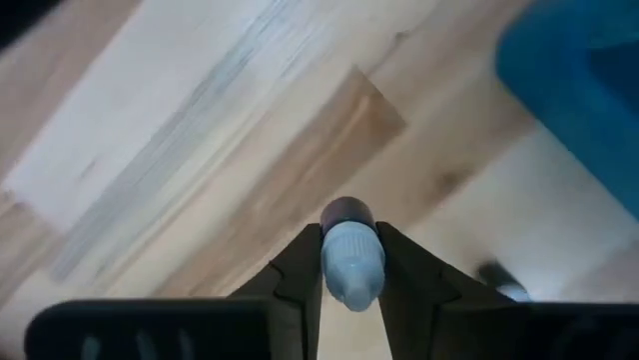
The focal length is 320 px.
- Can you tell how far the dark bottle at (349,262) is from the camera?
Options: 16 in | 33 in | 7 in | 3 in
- 3 in
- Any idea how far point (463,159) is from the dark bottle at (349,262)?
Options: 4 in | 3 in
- 4 in
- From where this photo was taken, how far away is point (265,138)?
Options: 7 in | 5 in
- 7 in
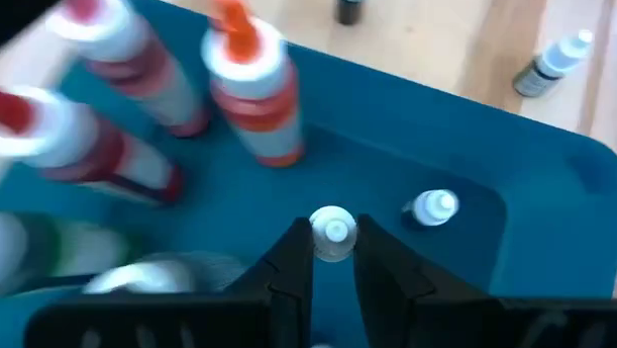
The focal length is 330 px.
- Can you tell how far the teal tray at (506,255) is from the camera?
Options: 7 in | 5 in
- 7 in
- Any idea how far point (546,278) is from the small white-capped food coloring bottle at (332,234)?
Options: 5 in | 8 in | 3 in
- 5 in
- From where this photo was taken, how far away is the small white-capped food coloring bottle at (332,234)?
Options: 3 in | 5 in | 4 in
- 4 in
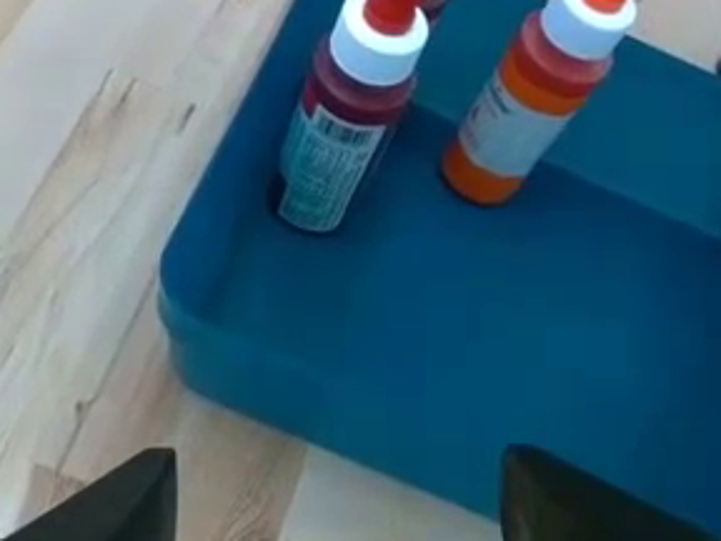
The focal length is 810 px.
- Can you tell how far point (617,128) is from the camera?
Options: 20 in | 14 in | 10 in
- 14 in
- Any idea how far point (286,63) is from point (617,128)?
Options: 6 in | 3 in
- 6 in
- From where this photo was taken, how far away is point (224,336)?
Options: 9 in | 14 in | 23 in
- 9 in
